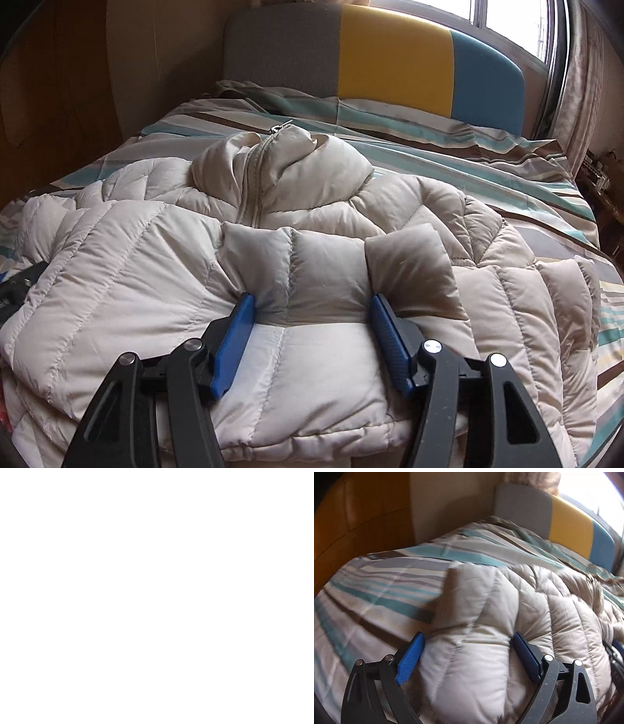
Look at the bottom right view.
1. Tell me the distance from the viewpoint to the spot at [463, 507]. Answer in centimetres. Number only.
83.6
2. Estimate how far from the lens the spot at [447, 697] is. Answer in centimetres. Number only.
6.1
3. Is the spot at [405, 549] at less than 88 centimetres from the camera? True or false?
True
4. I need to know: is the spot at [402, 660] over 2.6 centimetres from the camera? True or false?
True
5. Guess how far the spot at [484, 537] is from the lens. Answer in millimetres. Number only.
421
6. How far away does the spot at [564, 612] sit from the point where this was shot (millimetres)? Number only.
117
